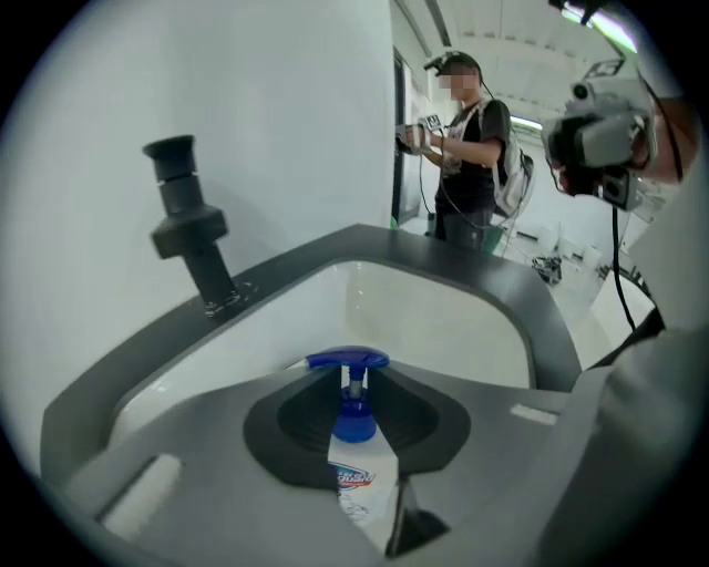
Going straight from the spot at (501,274) to the basin at (443,322) covers 15.7 centimetres.
Depth-wise, of the spot at (480,260) and the basin at (443,322), the nearer is the basin at (443,322).
Seen from the camera, of the spot at (221,183) and the spot at (501,274) the further one is the spot at (501,274).
Compared with the spot at (415,309), the spot at (338,232) is farther from the lens by 14.7 centimetres.
Given the spot at (397,296) and the spot at (319,373), the farther one from the lens is the spot at (397,296).
